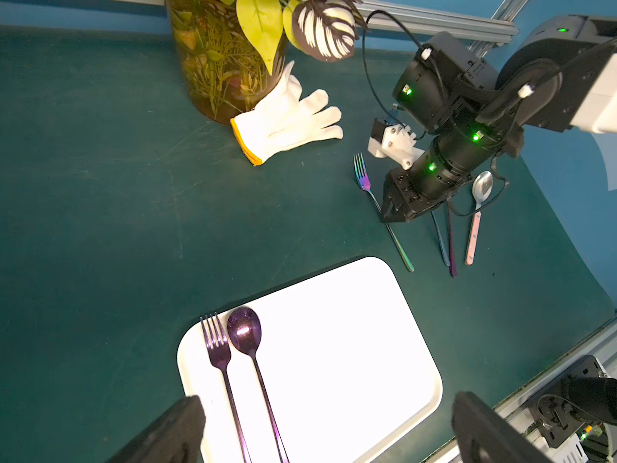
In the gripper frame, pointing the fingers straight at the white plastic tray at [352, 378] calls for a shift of 1.2 inches to the right and 8.3 inches down.
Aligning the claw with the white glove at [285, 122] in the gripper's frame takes 2.7 inches to the left and 2.7 inches up.
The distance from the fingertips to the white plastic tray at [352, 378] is 10.7 inches.
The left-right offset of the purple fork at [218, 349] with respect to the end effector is 5.0 inches to the left.
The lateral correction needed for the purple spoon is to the left.
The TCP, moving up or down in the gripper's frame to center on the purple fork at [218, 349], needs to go 5.7 inches down.
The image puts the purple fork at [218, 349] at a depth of 11.8 inches.
